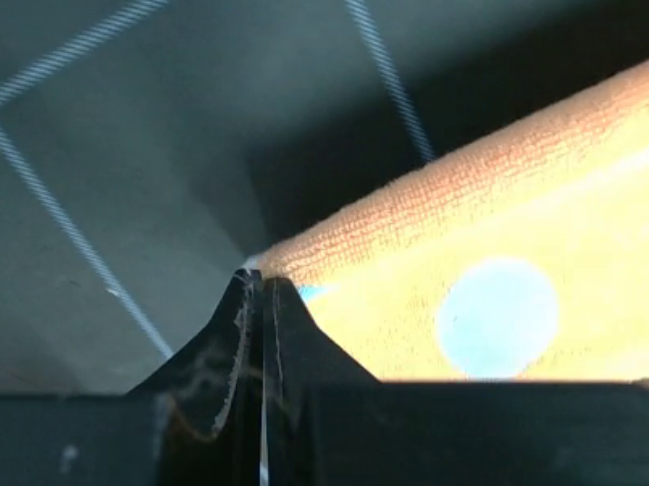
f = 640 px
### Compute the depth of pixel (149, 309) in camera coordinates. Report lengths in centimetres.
20.1 centimetres

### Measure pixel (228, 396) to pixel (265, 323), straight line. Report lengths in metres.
0.032 metres

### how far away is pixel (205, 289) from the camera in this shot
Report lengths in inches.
8.0 inches

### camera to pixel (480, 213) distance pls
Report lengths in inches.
6.2 inches

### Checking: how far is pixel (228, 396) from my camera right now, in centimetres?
7.6 centimetres

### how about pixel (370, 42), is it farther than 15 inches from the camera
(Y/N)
N

